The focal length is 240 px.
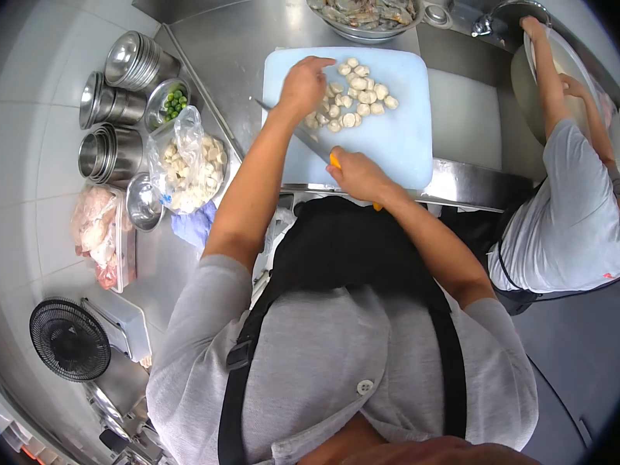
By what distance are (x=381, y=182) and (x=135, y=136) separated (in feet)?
2.67

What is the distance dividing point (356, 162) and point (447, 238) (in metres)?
0.20

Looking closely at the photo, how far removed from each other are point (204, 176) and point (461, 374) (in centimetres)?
57.9

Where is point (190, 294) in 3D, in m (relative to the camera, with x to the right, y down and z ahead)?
(-0.141, 0.074, 0.250)

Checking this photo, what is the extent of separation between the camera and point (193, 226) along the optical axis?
57.6 cm

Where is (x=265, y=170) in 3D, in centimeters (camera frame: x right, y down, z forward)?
(-6.8, -9.5, 35.0)

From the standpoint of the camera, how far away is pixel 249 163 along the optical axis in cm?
34.8

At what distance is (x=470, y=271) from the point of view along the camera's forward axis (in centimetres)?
30.5

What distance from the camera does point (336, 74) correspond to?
45.3 cm

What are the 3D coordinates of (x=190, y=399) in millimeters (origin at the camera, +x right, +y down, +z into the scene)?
(-96, 137, 140)

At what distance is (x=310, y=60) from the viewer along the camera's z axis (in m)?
0.35

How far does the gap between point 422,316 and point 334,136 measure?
1.331ft

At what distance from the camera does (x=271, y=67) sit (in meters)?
0.47

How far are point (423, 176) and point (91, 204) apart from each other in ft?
3.02

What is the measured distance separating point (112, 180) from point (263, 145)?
666 mm

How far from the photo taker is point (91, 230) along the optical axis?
0.48 m

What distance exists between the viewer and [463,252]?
1.052 feet

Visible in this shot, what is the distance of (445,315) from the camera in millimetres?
205
